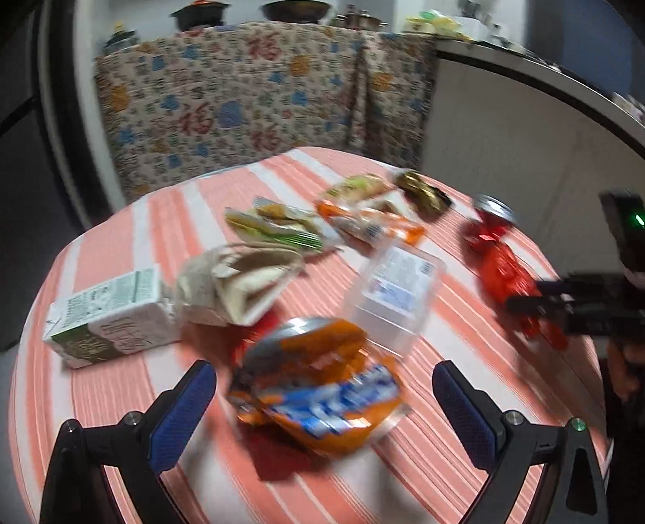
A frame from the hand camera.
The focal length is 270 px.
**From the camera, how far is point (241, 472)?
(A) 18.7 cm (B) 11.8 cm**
B

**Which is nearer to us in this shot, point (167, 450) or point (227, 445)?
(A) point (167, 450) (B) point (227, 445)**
A

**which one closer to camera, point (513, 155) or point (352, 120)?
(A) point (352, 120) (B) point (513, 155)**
B

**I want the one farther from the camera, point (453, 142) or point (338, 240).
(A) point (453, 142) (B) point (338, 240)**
A

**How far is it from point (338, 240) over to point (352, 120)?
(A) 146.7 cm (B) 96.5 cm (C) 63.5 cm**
B

